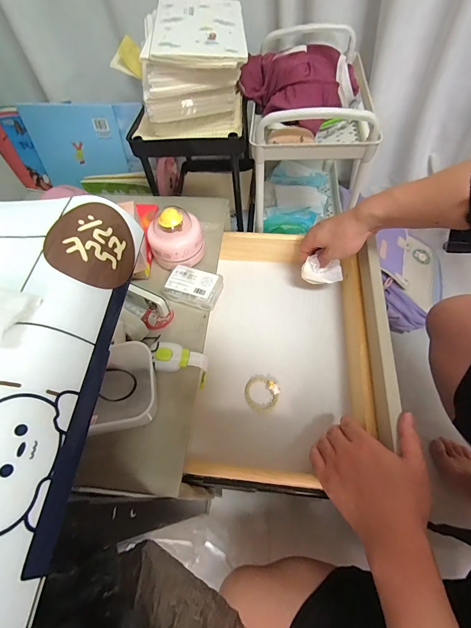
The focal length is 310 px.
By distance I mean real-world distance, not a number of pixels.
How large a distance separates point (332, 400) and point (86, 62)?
94.9cm

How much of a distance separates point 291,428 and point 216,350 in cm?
18.4

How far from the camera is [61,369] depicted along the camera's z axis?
0.425 feet

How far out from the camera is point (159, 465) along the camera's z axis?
14.22 inches

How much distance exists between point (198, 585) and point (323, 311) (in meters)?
0.468

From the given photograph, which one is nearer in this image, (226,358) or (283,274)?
(226,358)

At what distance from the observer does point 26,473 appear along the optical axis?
0.110 meters

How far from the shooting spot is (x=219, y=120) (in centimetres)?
54.8

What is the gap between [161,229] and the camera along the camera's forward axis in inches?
18.05

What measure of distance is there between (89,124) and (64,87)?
19.5 centimetres

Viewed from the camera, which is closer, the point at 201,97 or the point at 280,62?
the point at 201,97

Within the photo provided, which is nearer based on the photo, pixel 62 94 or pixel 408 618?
pixel 408 618

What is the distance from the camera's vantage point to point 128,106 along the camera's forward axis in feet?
2.264

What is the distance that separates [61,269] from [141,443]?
0.281 meters

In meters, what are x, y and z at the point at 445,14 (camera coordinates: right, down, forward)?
(0.440, -0.630, 0.660)

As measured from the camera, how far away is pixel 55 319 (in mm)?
134

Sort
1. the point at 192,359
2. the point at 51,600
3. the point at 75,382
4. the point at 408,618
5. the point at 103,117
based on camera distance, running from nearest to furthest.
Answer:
the point at 75,382, the point at 51,600, the point at 408,618, the point at 192,359, the point at 103,117

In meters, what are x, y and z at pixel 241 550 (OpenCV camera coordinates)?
(0.015, 0.628, 0.835)

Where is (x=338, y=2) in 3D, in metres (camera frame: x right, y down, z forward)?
(0.226, -0.683, 0.689)

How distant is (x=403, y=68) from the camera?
2.423 feet

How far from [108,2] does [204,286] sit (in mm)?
719

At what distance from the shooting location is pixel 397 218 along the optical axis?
1.384 feet

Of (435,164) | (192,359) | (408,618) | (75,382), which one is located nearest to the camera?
(75,382)
